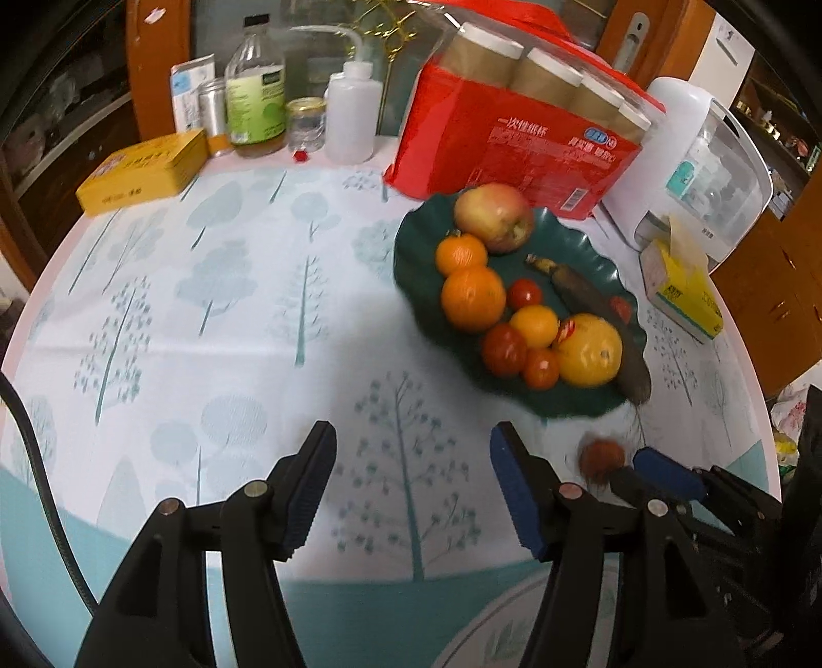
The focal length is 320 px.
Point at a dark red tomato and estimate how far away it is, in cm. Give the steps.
Position in the image: (503, 344)
Endpoints: (486, 333), (522, 369)
Size in the image = sqrt((522 - 486)^2 + (369 - 333)^2) = 51 px
Real size ≈ 3.2 cm
Depth = focal length * real size / size in the image = 320 * 3.2 / 51 = 20.1 cm
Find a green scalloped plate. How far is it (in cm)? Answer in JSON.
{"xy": [426, 226], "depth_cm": 26.1}
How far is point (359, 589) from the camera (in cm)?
13.5
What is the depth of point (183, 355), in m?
0.181
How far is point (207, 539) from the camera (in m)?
0.061
